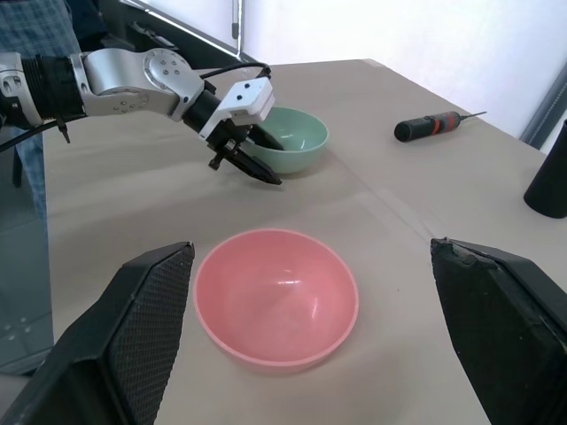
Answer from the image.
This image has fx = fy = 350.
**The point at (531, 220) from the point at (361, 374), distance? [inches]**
14.2

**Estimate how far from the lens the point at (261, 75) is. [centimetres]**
38.9

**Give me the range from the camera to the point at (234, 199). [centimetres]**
43.3

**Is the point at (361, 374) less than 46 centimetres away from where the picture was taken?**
Yep.

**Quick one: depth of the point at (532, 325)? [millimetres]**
61

